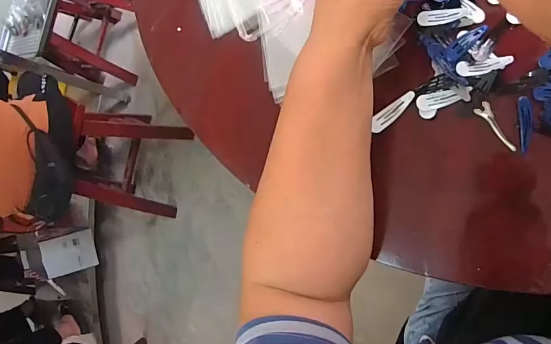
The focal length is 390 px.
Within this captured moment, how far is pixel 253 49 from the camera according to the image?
1.268 ft

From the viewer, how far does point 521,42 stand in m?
0.257

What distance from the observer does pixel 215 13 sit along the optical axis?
15.81 inches

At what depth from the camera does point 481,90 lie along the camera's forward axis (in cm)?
27.4

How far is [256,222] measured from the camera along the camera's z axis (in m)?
0.294

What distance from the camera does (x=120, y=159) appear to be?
1.918 meters

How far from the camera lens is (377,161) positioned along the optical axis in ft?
1.074

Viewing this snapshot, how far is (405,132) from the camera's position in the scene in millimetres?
307
